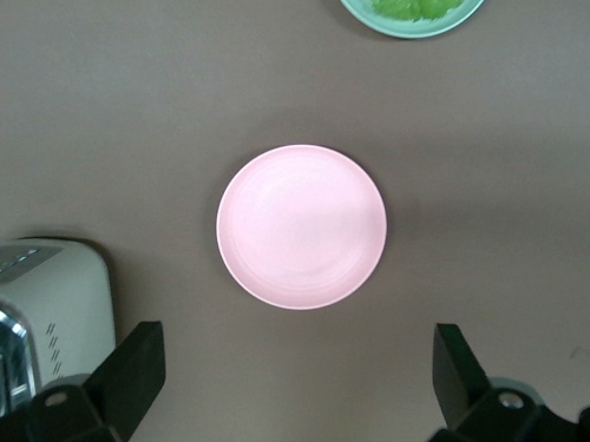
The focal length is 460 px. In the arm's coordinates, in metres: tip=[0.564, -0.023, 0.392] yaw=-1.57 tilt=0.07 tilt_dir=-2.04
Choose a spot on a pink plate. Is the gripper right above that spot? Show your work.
Pink plate: pixel (301, 226)
Going straight down, the gripper lands at: (298, 191)
Offset right in the image ~ 0.003 m
Offset up in the image ~ -0.043 m
Image right, in the arm's axes = (cos(yaw), sin(yaw)) = (cos(-1.57), sin(-1.57)) = (0.001, -1.000)
Image up, in the arm's axes = (-sin(yaw), cos(yaw)) = (1.000, 0.001)
Move = offset right * image right + offset up * image up = 0.003 * (0.001, -1.000) + (-0.043) * (1.000, 0.001) = (-0.043, -0.003) m
Goal = tip + move = (0.564, -0.023) + (-0.043, -0.003) = (0.521, -0.026) m
Length of the move = sqrt((-0.043)**2 + (-0.003)**2) = 0.043 m
Lined up (within 0.02 m)? 0.043 >= 0.02, so no
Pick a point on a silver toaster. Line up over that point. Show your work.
Silver toaster: pixel (15, 303)
Going straight down, the gripper lands at: (298, 191)
Offset right in the image ~ -0.247 m
Offset up in the image ~ -0.068 m
Image right, in the arm's axes = (cos(yaw), sin(yaw)) = (cos(-1.57), sin(-1.57)) = (0.001, -1.000)
Image up, in the arm's axes = (-sin(yaw), cos(yaw)) = (1.000, 0.001)
Move = offset right * image right + offset up * image up = -0.247 * (0.001, -1.000) + (-0.068) * (1.000, 0.001) = (-0.068, 0.247) m
Goal = tip + move = (0.564, -0.023) + (-0.068, 0.247) = (0.496, 0.224) m
Length of the move = sqrt((-0.068)**2 + 0.247**2) = 0.256 m
Lined up before the move (within 0.02 m)? 0.256 >= 0.02, so no
